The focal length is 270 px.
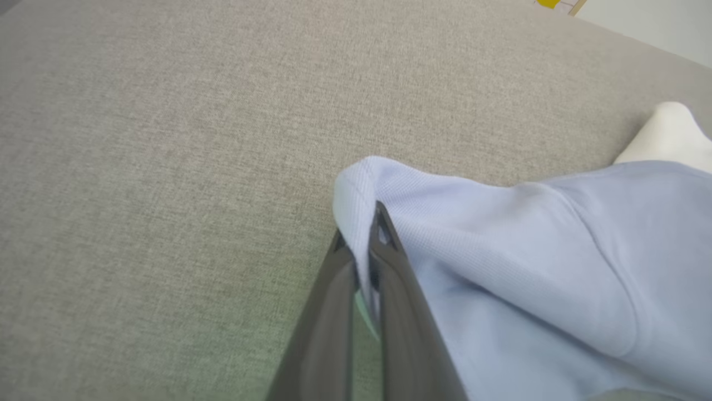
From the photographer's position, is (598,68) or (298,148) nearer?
(298,148)

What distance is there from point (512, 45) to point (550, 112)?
0.069m

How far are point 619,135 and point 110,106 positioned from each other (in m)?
0.316

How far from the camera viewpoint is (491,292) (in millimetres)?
120

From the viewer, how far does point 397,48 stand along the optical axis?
7.32 inches

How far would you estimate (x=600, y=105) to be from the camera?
18.7cm

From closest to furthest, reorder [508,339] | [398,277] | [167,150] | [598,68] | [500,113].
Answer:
[398,277] → [508,339] → [167,150] → [500,113] → [598,68]

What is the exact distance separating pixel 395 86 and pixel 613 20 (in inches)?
44.58

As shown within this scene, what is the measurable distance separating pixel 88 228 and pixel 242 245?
7.1 cm

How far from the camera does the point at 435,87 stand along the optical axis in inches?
6.82

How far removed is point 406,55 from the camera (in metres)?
0.183

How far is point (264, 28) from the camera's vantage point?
0.182 m

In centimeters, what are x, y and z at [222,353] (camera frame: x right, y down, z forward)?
(-5.3, 6.5, 10.5)

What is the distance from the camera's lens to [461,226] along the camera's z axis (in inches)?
4.77

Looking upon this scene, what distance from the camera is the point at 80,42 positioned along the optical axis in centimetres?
16.6

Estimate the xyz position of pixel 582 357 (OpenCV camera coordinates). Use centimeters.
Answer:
(10.3, 7.6, 11.7)

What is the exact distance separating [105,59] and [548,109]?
0.285m

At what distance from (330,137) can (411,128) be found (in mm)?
47

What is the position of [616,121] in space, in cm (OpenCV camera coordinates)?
(18.3, -4.8, 18.2)

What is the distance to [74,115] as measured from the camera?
0.140 m

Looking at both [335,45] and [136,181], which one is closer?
[136,181]

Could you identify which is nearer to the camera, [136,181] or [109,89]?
[136,181]

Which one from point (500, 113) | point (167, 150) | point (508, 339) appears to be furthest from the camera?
point (500, 113)
